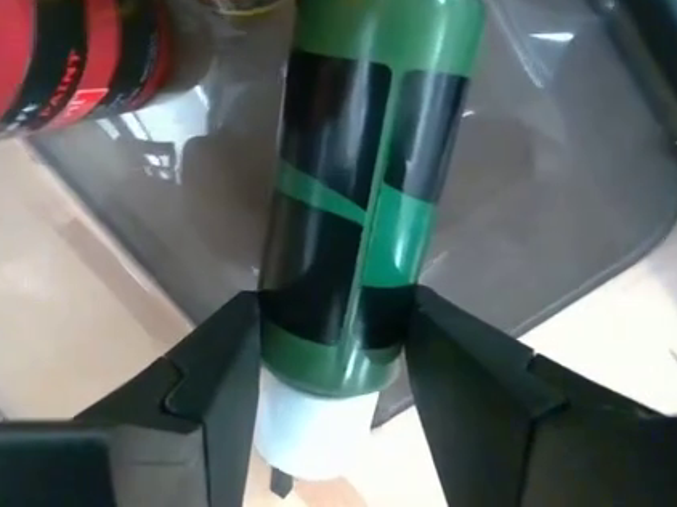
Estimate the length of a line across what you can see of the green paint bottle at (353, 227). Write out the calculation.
Real size ≈ 2.9 cm
Edge pixels: (272, 216), (428, 237)
Apparent size = sqrt((428 - 272)^2 + (237 - 216)^2) = 157 px
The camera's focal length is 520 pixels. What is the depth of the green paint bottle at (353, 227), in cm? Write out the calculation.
Distance from the camera = focal length * real size / apparent size = 520 * 2.9 / 157 = 9.6 cm
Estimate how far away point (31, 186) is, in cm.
12.7
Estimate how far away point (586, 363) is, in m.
0.141
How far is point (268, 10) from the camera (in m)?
0.114
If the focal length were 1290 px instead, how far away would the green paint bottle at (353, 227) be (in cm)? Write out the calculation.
Distance from the camera = focal length * real size / apparent size = 1290 * 2.9 / 157 = 23.8 cm
